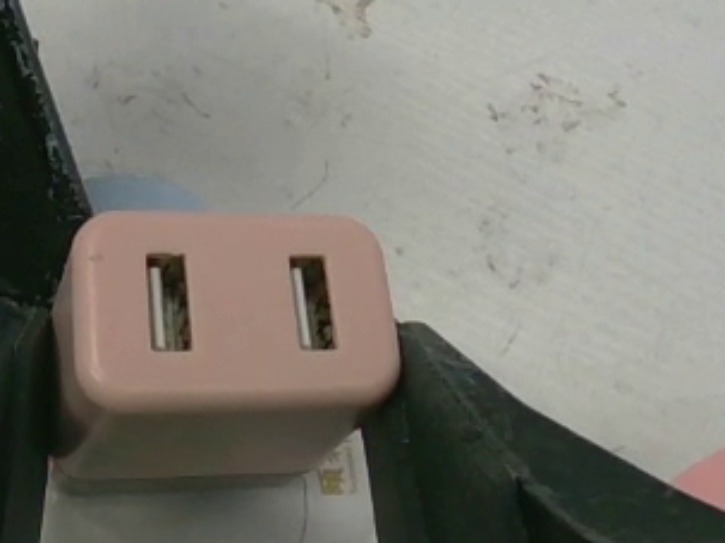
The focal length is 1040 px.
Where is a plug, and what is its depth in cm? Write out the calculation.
Position in the image: (226, 331)
Edges: (58, 349), (396, 343)
Apparent span = √((396 - 58)² + (349 - 343)²) = 338 px
Real span ≈ 4.0 cm
Distance = focal length · real span / apparent span = 1040 · 4.0 / 338 = 12.3 cm
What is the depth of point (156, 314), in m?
0.122
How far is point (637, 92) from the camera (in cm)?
29.5
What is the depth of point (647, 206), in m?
0.278
